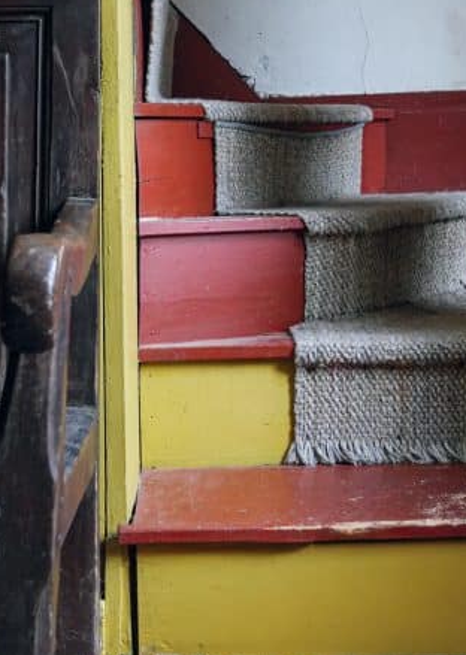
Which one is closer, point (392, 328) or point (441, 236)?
point (392, 328)

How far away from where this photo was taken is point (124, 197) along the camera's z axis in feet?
4.82

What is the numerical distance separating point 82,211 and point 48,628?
0.49m

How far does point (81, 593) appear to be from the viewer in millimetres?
1490

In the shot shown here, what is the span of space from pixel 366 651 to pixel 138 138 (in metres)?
0.92

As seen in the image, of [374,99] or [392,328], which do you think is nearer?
[392,328]

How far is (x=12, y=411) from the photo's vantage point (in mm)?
1013

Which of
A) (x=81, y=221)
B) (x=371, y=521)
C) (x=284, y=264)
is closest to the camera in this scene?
(x=81, y=221)

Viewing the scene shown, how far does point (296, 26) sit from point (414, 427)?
3.87 feet

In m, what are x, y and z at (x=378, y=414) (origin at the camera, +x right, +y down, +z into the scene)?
(0.24, 0.14, 1.70)

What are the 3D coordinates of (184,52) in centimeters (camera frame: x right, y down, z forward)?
(-12, -70, 246)

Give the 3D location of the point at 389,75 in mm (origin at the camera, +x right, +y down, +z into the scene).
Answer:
(395, -637, 2448)

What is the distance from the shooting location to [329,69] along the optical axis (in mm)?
2448

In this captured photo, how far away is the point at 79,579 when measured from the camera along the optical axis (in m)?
1.49

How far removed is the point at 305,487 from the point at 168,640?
0.30 m

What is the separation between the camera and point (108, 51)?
1.41 meters

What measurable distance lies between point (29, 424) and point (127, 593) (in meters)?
0.62

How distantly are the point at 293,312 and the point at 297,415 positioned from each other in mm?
200

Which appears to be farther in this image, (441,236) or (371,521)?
(441,236)

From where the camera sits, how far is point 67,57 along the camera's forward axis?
1350 mm

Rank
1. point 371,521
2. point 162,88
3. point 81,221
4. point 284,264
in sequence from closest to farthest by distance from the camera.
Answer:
point 81,221 → point 371,521 → point 284,264 → point 162,88

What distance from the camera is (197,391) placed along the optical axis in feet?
5.49

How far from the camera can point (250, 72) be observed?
246cm
